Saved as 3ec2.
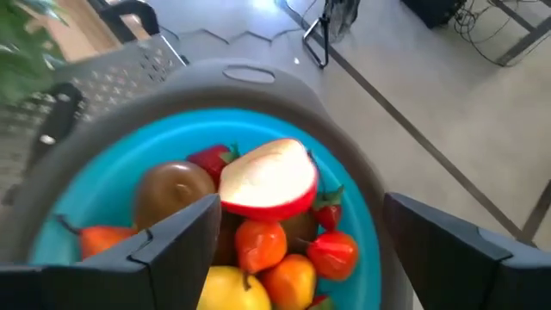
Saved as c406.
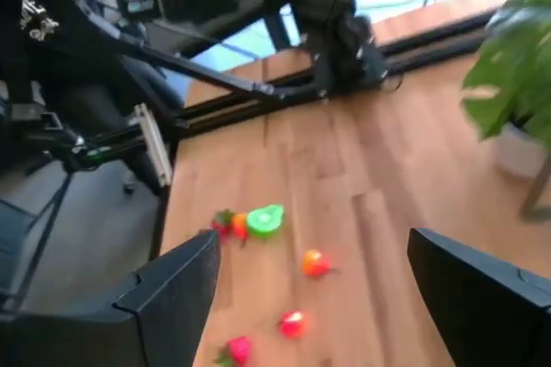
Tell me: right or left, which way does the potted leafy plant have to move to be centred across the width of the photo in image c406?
left
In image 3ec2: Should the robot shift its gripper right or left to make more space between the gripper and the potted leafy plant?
right
